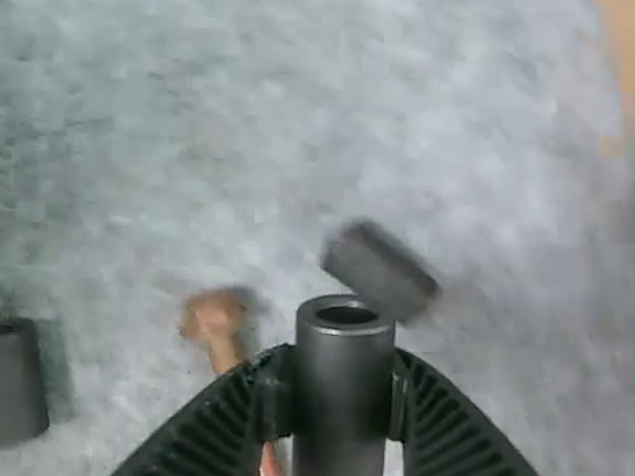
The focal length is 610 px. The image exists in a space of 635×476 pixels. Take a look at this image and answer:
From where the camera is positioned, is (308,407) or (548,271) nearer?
(308,407)

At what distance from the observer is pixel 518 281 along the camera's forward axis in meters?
0.193

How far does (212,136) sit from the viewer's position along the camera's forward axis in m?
0.181

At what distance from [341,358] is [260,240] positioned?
0.080m

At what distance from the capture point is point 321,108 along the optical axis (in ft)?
0.590

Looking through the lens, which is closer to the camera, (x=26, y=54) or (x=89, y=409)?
(x=26, y=54)

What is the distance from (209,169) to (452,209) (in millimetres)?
74

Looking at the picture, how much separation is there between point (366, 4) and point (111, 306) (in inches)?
4.58

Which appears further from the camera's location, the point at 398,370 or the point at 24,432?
the point at 24,432

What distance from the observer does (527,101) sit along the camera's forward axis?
18.1cm

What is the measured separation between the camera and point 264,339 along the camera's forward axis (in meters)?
0.194

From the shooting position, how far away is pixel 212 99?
0.586 feet

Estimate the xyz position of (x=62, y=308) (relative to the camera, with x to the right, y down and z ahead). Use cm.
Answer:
(-7.6, 2.1, 19.0)

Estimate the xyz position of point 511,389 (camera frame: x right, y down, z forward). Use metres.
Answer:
(0.066, 0.052, 0.201)

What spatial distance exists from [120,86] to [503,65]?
110 millimetres

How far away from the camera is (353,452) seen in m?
0.120

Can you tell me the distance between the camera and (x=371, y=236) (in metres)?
0.176

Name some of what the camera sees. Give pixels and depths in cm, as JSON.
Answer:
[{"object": "black sleeve", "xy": [341, 394], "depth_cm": 11.6}, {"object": "bolt", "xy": [219, 320], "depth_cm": 17.6}]
